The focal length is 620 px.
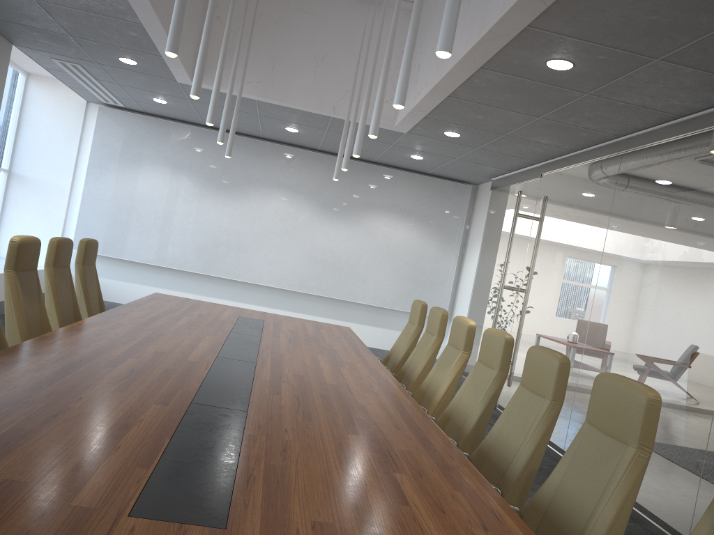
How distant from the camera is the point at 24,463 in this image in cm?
186

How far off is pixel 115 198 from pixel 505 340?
829cm

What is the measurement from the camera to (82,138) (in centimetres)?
1056

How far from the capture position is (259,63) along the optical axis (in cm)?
776

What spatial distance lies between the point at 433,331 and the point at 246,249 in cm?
570

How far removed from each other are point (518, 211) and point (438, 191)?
2.71 metres

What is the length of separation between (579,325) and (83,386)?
5.35 meters

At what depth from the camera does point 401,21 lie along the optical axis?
7969 millimetres

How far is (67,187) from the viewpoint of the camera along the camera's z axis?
10517mm

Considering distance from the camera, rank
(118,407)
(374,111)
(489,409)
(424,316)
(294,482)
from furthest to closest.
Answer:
1. (424,316)
2. (374,111)
3. (489,409)
4. (118,407)
5. (294,482)

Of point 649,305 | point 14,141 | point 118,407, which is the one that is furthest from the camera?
point 14,141

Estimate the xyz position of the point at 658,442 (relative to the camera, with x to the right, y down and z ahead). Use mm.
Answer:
(2476, 1440, 5076)

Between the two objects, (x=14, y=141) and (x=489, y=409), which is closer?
(x=489, y=409)

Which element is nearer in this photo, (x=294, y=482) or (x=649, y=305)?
(x=294, y=482)

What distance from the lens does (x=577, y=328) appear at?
22.1 feet

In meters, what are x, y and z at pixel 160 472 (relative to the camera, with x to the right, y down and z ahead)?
(-0.63, 0.66, 1.99)

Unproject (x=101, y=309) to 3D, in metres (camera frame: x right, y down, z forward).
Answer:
(-2.65, 0.44, 6.42)

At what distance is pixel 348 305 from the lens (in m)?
11.2

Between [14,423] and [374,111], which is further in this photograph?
[374,111]

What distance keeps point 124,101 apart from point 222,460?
8973 millimetres

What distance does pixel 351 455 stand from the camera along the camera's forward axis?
255cm

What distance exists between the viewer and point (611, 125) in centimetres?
614

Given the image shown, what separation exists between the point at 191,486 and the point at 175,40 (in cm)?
254
